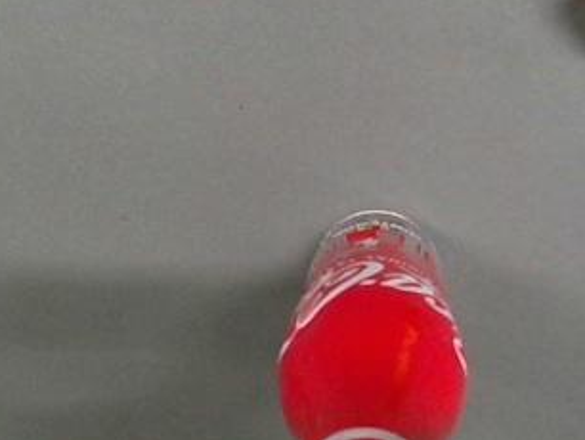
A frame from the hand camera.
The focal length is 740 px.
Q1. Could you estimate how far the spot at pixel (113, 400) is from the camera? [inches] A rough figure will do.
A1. roughly 13 inches

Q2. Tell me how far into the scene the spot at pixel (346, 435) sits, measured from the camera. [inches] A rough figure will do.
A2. roughly 5 inches

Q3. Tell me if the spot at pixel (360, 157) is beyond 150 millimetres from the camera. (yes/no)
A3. yes

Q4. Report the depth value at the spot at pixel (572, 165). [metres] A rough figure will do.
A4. roughly 0.29 metres

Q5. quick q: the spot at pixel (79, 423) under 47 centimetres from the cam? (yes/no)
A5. yes

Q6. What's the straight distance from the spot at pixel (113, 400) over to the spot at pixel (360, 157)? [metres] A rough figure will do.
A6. roughly 0.15 metres

